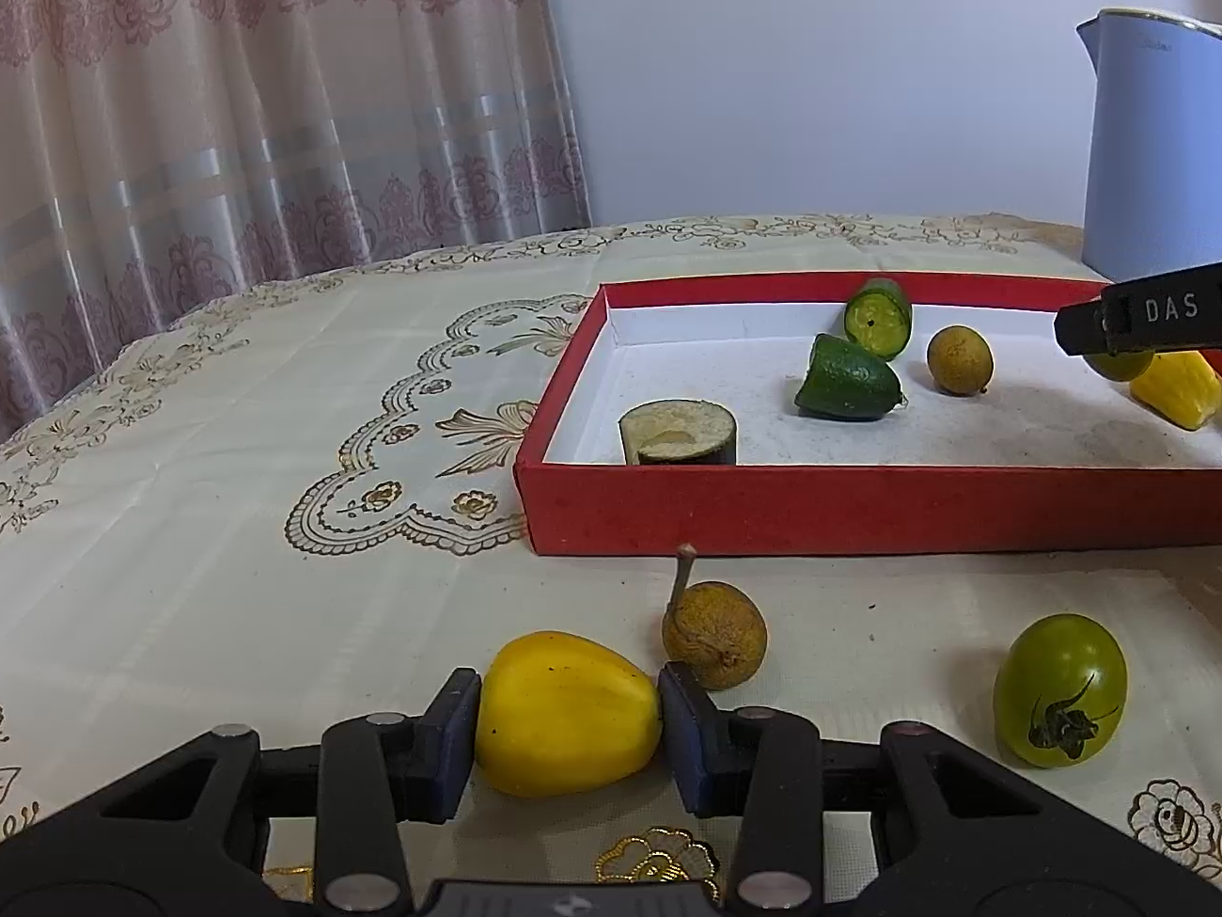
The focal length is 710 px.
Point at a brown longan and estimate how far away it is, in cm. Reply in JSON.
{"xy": [714, 633], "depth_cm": 15.8}
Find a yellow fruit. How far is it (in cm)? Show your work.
Pixel: (566, 723)
Edges: (567, 634), (567, 794)
Apparent size = 794 − 634 = 160 px
True size ≈ 3.3 cm
Distance = focal length × true size / apparent size = 710 × 3.3 / 160 = 14.6 cm
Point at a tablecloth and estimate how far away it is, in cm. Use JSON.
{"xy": [153, 502], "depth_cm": 30.6}
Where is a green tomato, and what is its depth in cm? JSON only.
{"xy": [1059, 691], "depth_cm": 11.8}
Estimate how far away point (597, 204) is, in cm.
132.4
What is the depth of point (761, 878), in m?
0.063
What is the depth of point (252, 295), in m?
0.650
